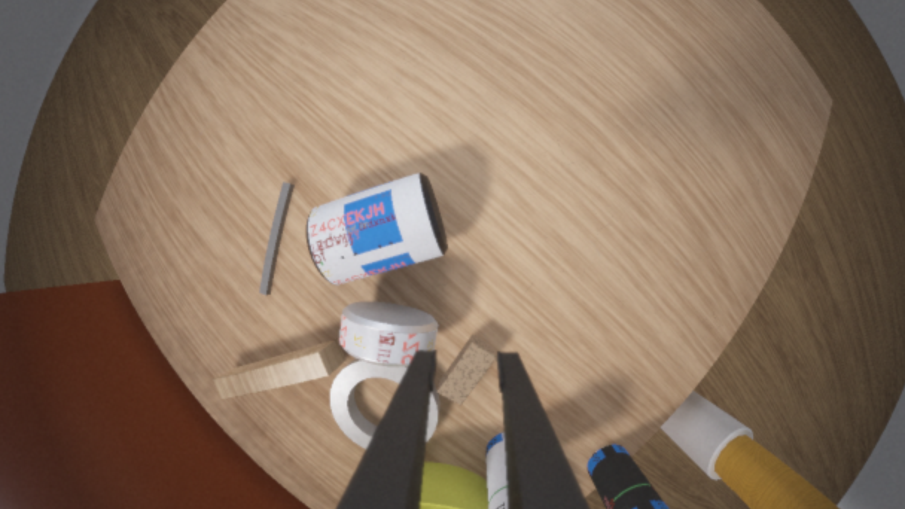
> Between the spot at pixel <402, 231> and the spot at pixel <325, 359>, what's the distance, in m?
0.150 meters
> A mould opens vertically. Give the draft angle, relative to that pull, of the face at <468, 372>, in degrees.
90 deg
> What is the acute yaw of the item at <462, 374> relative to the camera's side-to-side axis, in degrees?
57 deg
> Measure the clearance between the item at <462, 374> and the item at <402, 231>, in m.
0.084 meters
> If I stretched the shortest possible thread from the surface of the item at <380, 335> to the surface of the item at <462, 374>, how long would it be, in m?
0.026 meters
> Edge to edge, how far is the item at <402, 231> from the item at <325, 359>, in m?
0.066 meters
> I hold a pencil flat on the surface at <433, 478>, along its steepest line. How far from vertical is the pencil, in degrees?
11 deg
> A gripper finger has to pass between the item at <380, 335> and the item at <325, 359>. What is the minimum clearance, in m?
0.029 meters
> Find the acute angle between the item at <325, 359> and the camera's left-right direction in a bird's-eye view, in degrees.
19 deg
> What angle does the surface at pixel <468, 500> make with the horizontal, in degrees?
87 deg
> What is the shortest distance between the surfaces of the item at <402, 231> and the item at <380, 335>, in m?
0.019 meters
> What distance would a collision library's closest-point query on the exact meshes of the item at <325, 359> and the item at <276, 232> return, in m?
0.069 meters
